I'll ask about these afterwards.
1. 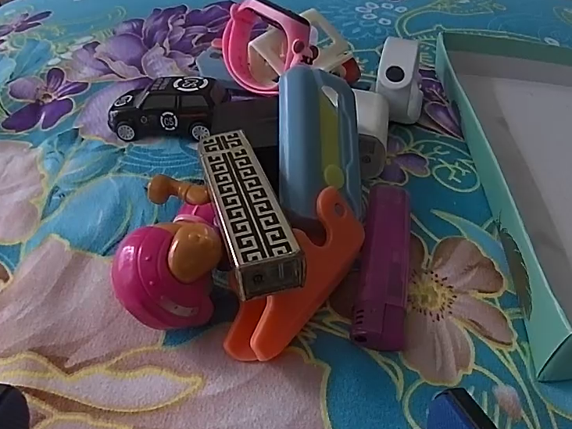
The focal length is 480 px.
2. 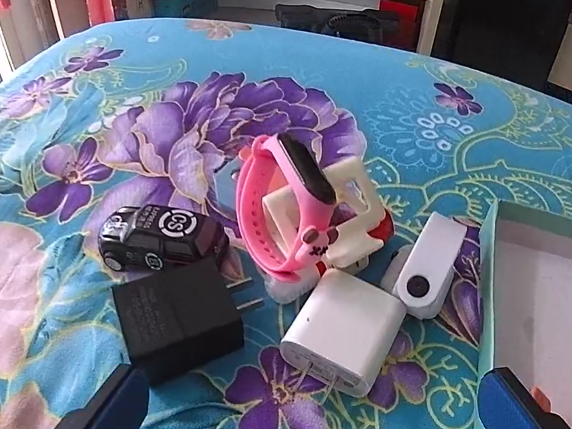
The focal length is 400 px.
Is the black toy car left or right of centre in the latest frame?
left
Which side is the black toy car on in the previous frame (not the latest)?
left
